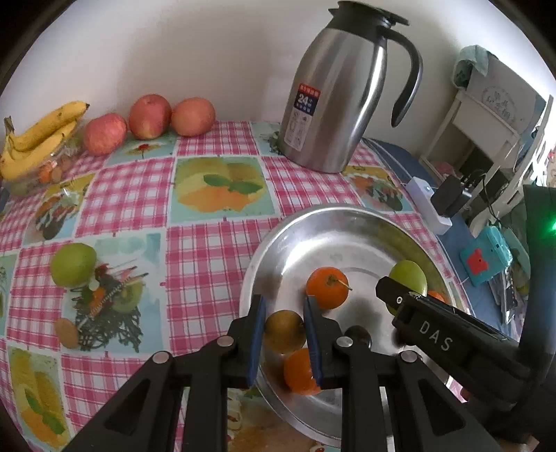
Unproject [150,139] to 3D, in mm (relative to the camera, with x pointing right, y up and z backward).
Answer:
(-217, 174, -273)

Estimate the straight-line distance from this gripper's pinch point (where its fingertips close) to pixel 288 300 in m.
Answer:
0.050

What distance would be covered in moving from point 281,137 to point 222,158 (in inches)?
3.89

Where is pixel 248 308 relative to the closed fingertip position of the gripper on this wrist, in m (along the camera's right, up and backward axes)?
(-0.022, -0.008, -0.006)

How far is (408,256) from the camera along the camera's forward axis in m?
0.224

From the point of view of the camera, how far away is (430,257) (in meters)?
0.211

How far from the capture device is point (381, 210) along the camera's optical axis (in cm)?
28.6

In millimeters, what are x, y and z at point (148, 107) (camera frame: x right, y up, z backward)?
(-206, 211, -230)

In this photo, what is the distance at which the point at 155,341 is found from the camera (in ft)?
0.437

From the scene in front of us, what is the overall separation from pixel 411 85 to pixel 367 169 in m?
0.195

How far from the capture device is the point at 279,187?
25.6cm

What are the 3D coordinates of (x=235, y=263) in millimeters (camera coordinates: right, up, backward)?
(-42, -17, -189)

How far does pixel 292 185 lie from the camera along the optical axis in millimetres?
265

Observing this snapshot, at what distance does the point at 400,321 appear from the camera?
3.44 inches

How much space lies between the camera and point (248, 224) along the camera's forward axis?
0.710 ft

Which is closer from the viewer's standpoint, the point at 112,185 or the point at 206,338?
the point at 206,338

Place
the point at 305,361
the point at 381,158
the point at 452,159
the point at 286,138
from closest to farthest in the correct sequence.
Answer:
the point at 305,361, the point at 286,138, the point at 381,158, the point at 452,159

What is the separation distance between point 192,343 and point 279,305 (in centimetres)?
7.8

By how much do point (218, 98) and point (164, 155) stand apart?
0.158 meters

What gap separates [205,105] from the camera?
0.265 m

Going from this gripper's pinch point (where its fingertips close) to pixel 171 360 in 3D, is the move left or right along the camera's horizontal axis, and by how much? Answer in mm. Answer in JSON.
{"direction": "left", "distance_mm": 41}

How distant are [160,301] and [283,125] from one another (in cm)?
28.7

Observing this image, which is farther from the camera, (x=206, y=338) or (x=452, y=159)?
(x=452, y=159)

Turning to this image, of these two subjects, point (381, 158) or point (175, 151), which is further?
point (381, 158)

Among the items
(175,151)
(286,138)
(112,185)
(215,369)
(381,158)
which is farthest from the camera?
(381,158)

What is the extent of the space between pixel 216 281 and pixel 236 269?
21mm

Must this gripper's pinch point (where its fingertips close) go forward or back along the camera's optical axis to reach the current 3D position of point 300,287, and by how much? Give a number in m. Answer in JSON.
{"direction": "forward", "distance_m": 0.059}
